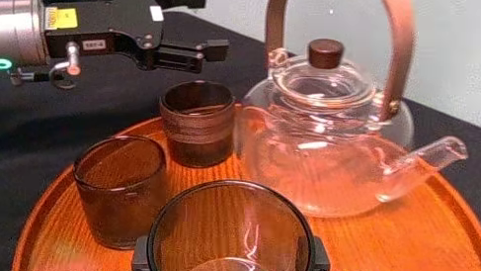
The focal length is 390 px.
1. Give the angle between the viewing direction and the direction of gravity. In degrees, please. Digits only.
57
